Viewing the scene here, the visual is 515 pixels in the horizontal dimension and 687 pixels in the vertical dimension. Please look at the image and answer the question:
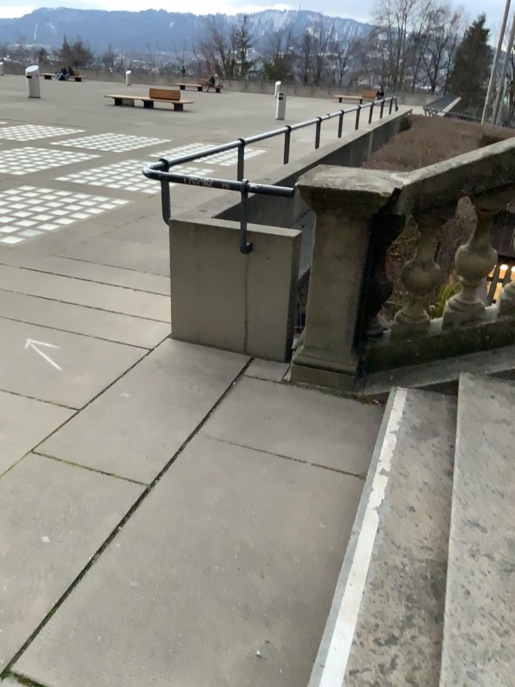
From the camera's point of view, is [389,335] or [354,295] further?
[389,335]

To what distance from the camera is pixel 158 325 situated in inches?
151

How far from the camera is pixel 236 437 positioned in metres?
2.78

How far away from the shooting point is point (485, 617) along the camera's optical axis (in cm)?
159

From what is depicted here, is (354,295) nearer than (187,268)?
Yes

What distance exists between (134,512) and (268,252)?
1.61 meters

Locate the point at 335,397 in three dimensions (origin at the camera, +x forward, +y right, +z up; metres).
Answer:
(3.18, 0.44, -0.34)

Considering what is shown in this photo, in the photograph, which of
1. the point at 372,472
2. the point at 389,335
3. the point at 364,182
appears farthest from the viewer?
the point at 389,335

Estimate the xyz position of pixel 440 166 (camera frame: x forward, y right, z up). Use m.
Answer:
(2.76, 0.89, 0.82)

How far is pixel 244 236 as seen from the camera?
127 inches

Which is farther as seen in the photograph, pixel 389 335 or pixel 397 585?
pixel 389 335

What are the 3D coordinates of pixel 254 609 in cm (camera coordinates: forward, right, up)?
(189, -1, -90)

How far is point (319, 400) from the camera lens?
124 inches

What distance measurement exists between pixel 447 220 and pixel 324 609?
1969 millimetres

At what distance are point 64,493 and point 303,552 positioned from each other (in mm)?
985

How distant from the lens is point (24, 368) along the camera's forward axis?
322 centimetres

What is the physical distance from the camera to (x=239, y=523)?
2250 mm

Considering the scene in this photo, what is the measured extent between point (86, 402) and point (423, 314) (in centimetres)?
189

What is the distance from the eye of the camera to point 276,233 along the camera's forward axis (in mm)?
3158

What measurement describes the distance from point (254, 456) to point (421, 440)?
763 millimetres

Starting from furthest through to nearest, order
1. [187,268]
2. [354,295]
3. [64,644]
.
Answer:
[187,268] → [354,295] → [64,644]

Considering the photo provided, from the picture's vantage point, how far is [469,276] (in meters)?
3.01

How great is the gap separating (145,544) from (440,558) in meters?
1.05
